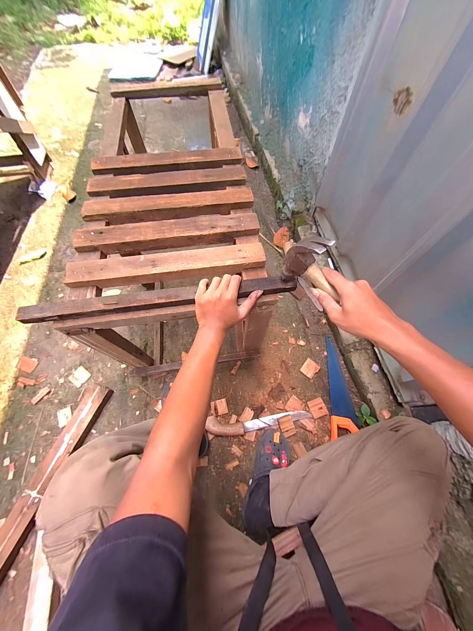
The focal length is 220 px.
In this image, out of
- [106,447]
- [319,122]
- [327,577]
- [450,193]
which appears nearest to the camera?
[106,447]

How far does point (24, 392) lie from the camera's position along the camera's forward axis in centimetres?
79.6

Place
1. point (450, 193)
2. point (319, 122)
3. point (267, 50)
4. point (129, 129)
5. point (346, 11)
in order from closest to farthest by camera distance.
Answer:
point (450, 193) → point (346, 11) → point (319, 122) → point (129, 129) → point (267, 50)

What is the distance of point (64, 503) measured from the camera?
0.883ft

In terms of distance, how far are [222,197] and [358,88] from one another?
1.594 feet

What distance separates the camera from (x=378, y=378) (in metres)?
0.773

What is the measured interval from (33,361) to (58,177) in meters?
1.141

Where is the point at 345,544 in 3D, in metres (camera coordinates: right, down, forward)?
(0.189, 0.397, 0.389)

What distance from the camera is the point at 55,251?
1096 mm

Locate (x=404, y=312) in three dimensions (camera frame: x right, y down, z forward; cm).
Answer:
(47.0, -0.9, 62.6)

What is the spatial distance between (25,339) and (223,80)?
228.3 centimetres

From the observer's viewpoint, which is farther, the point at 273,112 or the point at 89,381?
the point at 273,112

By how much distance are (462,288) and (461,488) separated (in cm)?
51.8

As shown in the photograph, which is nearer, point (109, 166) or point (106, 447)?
point (106, 447)

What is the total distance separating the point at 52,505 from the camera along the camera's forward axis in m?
0.270

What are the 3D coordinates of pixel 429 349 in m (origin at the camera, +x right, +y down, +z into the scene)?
(0.252, 0.044, 0.293)

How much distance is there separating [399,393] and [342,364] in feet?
0.637

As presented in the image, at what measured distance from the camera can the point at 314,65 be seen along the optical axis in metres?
0.855

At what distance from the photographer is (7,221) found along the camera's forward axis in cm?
118.4

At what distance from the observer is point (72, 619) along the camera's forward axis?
14.2 centimetres

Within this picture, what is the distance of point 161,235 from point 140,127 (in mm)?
1625

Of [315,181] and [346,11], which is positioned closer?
[346,11]

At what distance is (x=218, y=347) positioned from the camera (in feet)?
1.361
